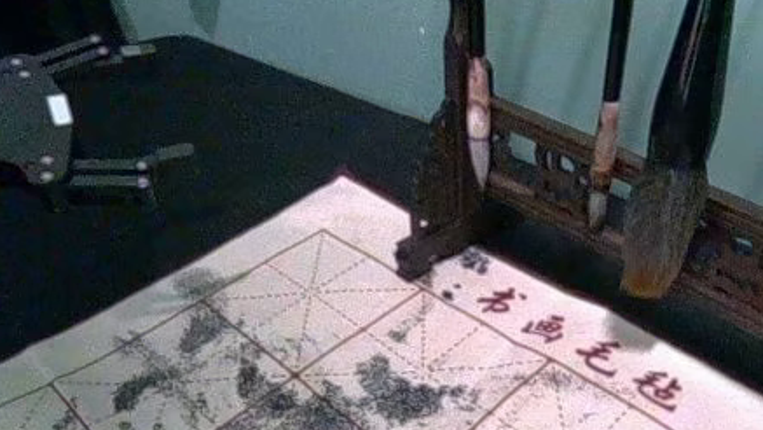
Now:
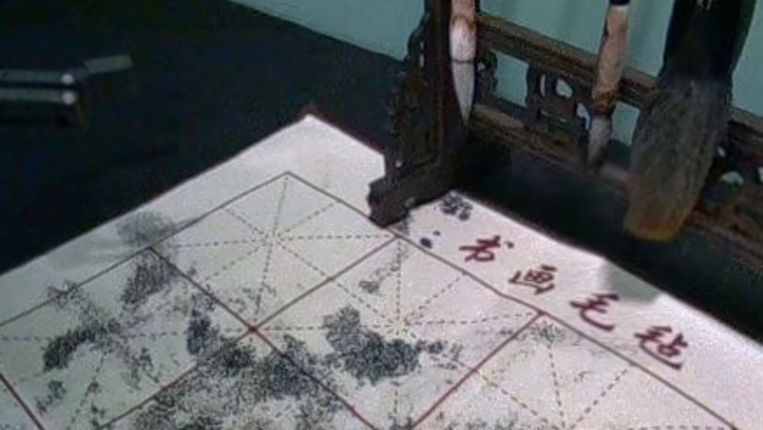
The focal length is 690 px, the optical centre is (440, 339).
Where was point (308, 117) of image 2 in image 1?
[340, 179]
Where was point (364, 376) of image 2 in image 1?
[393, 417]
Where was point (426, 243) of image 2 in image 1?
[448, 296]
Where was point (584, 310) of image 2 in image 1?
[588, 357]
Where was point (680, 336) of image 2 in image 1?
[674, 381]
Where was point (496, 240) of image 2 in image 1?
[511, 292]
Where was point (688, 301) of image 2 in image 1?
[683, 348]
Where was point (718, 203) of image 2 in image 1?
[703, 266]
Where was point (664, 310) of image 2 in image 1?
[660, 357]
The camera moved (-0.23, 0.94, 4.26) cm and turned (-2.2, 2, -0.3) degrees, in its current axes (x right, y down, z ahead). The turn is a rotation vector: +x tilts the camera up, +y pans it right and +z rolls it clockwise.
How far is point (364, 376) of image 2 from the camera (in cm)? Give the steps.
In image 1: (393, 417)
Lens distortion: small
With the camera's turn undone = (393, 417) rotated by (2.2, -2, 0.3) degrees = (369, 390)
Parallax in y = 390 - 376 = 14 px
Pixels from centre = 390 - 339 = 51 px
Depth = (focal length * move down - pixels from centre * move ahead) / parallax = (690 * 0.94 - 51 * 4.26) / 14 = (648.6 - 217.26) / 14 = 431.34 / 14 = 30.8 cm
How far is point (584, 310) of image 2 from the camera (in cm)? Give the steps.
In image 1: (588, 357)
Lens distortion: small
With the camera's turn undone = (588, 357) rotated by (2.2, -2, 0.3) degrees = (563, 331)
Parallax in x = 563 - 584 = -21 px
Pixels from centre = 563 - 440 = 123 px
Depth = (focal length * move right - pixels from centre * move ahead) / parallax = (690 * (-0.23) - 123 * 4.26) / (-21) = (-158.7 - 523.98) / (-21) = -682.68 / (-21) = 32.5 cm
